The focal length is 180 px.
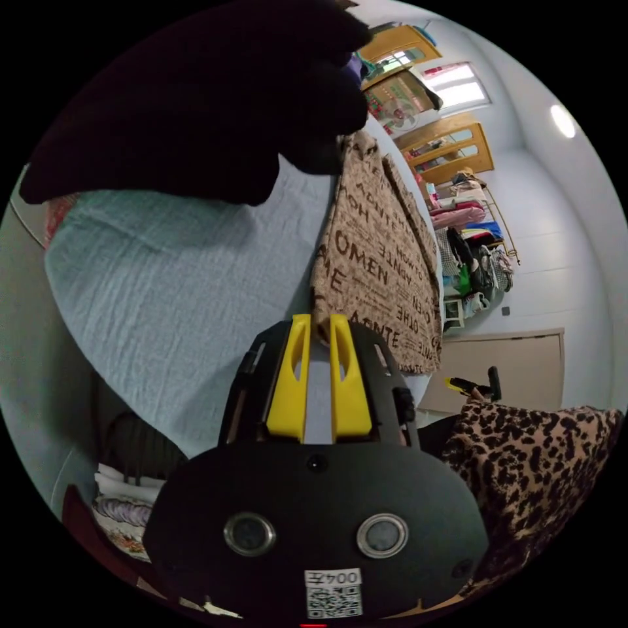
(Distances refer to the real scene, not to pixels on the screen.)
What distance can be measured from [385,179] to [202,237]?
0.56 meters

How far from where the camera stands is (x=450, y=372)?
6.385ft

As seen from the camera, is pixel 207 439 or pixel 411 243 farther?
pixel 411 243

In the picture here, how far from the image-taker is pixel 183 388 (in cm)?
12.7

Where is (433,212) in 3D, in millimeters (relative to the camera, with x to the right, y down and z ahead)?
(1651, -1520, 2052)

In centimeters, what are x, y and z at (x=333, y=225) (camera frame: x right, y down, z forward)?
(2.5, -13.4, 24.0)

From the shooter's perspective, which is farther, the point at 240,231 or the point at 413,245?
the point at 413,245

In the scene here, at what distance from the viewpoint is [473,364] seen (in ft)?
5.76

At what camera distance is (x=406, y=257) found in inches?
17.60

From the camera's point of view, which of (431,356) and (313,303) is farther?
(431,356)

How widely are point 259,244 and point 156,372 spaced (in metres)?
0.16

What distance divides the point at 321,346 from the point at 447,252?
2.04 m

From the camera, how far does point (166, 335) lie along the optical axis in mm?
121

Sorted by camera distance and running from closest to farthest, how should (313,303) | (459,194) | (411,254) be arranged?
(313,303) < (411,254) < (459,194)

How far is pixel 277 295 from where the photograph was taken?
0.19 meters

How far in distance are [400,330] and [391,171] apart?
1.642ft

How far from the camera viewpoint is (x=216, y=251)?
0.15m

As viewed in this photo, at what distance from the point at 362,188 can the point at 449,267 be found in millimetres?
1883

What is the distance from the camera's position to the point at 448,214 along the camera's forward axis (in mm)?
1867

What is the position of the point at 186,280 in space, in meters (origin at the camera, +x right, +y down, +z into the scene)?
(-0.110, -0.034, 0.133)

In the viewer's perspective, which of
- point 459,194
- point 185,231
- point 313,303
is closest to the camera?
point 185,231

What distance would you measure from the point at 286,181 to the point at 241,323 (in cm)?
19.4

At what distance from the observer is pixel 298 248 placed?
213 mm
